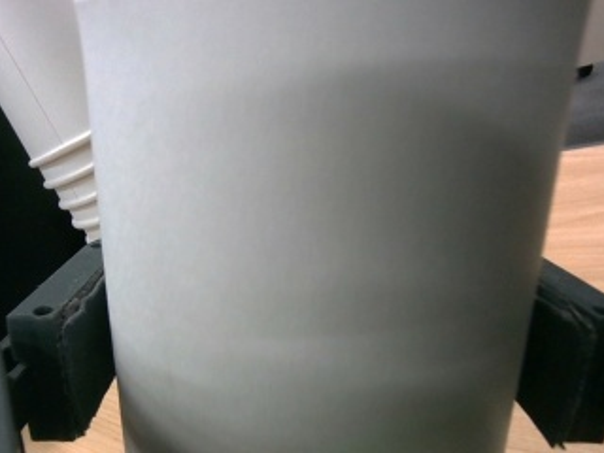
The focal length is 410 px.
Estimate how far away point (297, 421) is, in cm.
5.8
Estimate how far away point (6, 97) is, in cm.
22.7
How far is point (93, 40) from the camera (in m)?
0.056
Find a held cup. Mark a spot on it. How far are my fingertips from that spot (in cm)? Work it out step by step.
Where the fingertips would meet: at (295, 250), depth ≈ 11.2 cm
Held cup: at (318, 227), depth ≈ 5.0 cm
Forward = object depth - fingertip depth = 5.0 - 11.2 = -6.2 cm
Right of the fingertips ≈ -0.2 cm
Down from the fingertips ≈ -0.6 cm
Distance = sqrt(forward^2 + right^2 + down^2) = sqrt((-6.2)^2 + (-0.2)^2 + (-0.6)^2) = 6.2 cm
